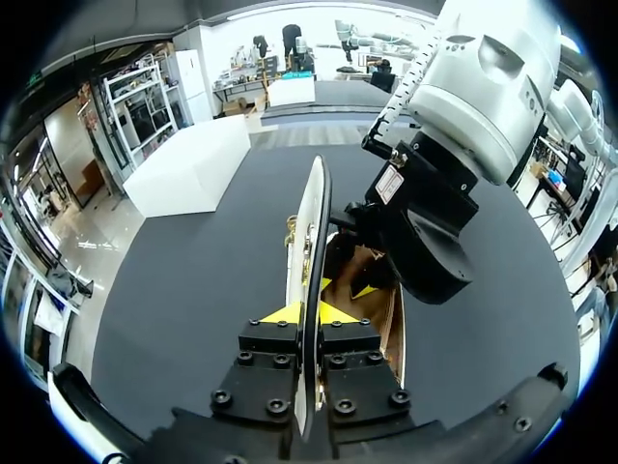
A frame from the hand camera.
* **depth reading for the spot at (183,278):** 365 millimeters
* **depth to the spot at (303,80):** 1172 millimeters
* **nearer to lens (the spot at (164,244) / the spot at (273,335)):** the spot at (273,335)
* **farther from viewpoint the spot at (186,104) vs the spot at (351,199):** the spot at (186,104)
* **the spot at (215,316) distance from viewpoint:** 310 millimeters
